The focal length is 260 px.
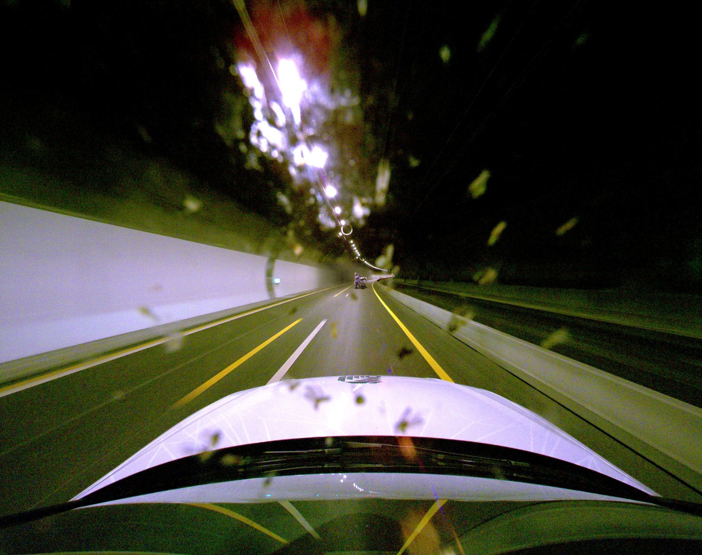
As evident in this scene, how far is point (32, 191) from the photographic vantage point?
5.30m

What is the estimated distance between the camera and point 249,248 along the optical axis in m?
15.5

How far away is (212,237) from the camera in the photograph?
38.2ft

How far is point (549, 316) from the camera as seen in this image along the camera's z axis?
9605 millimetres

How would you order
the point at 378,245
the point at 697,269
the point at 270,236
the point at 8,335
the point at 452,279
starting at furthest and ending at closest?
the point at 378,245 → the point at 452,279 → the point at 270,236 → the point at 697,269 → the point at 8,335

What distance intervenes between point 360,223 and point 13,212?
94.1 ft

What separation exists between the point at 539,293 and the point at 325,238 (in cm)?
2202

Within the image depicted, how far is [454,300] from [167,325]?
14598 mm

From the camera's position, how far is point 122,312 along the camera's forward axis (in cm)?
755

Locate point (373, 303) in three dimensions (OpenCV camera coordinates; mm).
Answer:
(1017, 1544, 15027)

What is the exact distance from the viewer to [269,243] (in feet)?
59.0

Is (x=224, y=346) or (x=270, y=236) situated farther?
(x=270, y=236)

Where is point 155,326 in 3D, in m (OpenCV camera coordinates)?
(-6.36, 1.58, 8.36)

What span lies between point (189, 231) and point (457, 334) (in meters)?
10.1

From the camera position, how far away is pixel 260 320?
961 centimetres

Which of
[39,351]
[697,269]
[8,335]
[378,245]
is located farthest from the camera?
[378,245]

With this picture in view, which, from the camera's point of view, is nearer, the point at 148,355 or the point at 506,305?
the point at 148,355

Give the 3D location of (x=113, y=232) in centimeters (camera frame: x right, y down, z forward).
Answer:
(-666, -118, 722)

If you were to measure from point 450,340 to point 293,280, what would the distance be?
22095 millimetres

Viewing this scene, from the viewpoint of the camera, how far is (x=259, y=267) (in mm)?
17790

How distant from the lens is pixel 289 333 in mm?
7154

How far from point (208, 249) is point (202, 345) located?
6916 mm
